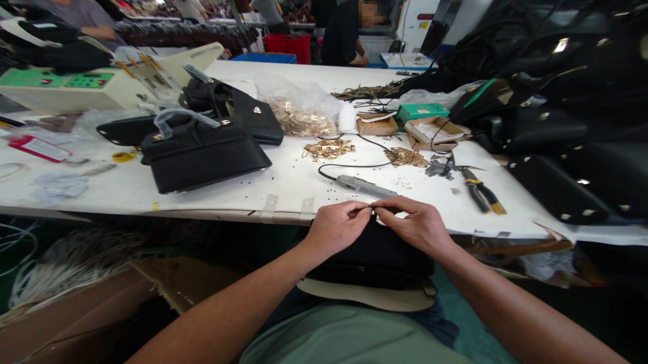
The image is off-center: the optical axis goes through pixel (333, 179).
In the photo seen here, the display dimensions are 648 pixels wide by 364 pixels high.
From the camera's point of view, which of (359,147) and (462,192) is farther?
(359,147)

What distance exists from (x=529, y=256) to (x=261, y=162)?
1.227 meters

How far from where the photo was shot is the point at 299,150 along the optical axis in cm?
54.9

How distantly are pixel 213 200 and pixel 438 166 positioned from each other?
66.8cm

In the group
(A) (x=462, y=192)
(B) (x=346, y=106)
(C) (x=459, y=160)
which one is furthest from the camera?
(B) (x=346, y=106)

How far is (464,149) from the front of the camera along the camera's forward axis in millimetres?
565

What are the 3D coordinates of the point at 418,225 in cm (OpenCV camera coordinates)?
(12.5, 8.9, 23.3)

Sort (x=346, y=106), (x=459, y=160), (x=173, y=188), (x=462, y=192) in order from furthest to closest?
(x=346, y=106) → (x=459, y=160) → (x=462, y=192) → (x=173, y=188)

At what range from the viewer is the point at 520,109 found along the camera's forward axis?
51.1 centimetres

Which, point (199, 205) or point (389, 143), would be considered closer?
point (199, 205)

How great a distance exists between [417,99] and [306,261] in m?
0.858

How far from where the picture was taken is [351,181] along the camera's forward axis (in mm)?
421

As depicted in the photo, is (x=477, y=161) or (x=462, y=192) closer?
(x=462, y=192)

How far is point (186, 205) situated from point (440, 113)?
0.866 meters

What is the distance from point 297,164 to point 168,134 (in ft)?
1.025

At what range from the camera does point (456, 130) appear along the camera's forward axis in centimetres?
53.7

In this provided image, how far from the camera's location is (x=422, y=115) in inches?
22.13

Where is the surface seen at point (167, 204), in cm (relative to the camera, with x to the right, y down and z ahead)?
(-41.8, 8.0, 39.7)

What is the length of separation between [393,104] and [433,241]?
2.535 ft

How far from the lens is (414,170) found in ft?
1.629

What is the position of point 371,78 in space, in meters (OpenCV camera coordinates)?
(0.228, -0.815, 0.959)

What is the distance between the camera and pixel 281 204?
404 mm

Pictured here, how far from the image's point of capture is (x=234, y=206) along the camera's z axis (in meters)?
0.398
